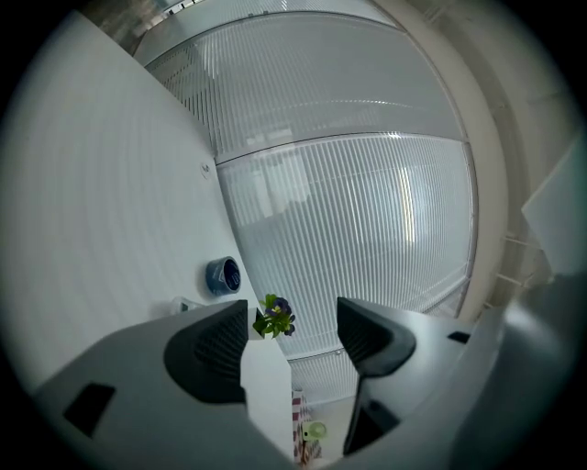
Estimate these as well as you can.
(1) The spot at (x=218, y=174) — depth (inches)?
Solution: 18.0 inches
(2) What is the depth value of the spot at (x=348, y=173) (inches)?
Solution: 17.6 inches
(3) What is the Euclidean distance between the spot at (x=218, y=174) and the spot at (x=348, y=173) (inches)?
Solution: 18.6 inches
(4) Seen from the camera, which is farther off, the spot at (x=386, y=238) or the spot at (x=222, y=265)?
Solution: The spot at (x=386, y=238)
(5) Depth estimate for the spot at (x=381, y=138), please. Report lengths in inches.
Solution: 16.4 inches
(6) How far does the spot at (x=359, y=260) lie from the point of view of this shot (inches)?
Solution: 20.6 inches
(7) What's the depth of the spot at (x=245, y=183) in this frame (inches)?
Solution: 18.0 inches
